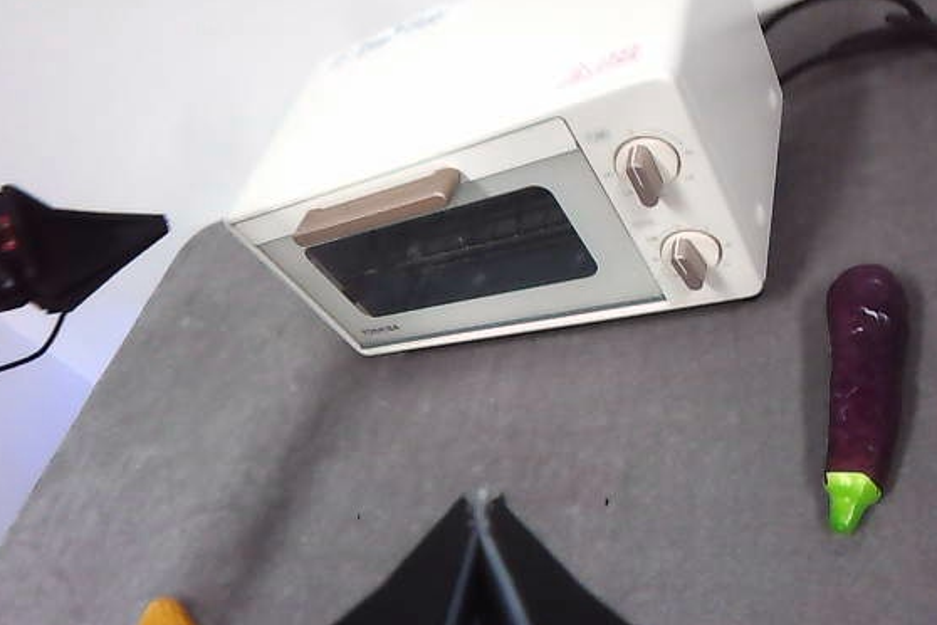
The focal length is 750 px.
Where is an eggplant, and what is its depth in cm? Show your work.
Position in the image: (865, 296)
Edges: (831, 398), (901, 399)
Size in the image = √((901 - 831)² + (399 - 398)²) = 70 px
Real size ≈ 3.7 cm
Depth = focal length × real size / size in the image = 750 × 3.7 / 70 = 39.6 cm
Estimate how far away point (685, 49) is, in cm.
40.2
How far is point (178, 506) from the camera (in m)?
0.741
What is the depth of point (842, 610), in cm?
38.3
